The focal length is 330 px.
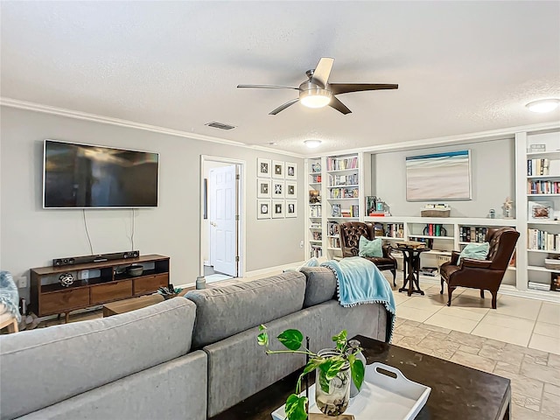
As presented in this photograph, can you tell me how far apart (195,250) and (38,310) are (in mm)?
2168

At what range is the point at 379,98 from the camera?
3.36m

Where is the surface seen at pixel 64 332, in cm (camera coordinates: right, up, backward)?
(-66, -38, -101)

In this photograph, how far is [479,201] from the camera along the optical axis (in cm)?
525

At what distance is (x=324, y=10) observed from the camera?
1.89 meters

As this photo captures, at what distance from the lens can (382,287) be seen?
7.77 feet

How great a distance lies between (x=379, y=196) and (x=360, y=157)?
0.84 metres

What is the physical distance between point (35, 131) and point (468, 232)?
5.96 meters

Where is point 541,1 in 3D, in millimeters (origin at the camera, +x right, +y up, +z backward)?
(1421, 1136, -1800)

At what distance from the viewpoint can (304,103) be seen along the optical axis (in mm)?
2754

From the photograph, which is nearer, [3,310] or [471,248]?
[3,310]

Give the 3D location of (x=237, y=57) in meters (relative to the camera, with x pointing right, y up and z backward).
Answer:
(-0.31, 1.13, -2.45)

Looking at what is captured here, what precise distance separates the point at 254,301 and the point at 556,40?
2.60 m

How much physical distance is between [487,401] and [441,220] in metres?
4.54

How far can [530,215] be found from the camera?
15.2ft

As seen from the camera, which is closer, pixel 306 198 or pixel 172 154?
pixel 172 154

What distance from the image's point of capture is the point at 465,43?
2.25 metres

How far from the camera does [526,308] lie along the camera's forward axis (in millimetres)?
4109

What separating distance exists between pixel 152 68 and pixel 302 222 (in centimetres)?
486

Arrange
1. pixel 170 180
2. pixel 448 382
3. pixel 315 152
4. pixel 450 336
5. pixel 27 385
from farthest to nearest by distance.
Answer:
1. pixel 315 152
2. pixel 170 180
3. pixel 450 336
4. pixel 448 382
5. pixel 27 385

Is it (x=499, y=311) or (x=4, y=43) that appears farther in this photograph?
(x=499, y=311)

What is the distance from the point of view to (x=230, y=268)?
5988 mm

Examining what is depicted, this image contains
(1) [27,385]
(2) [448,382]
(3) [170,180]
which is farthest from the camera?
(3) [170,180]
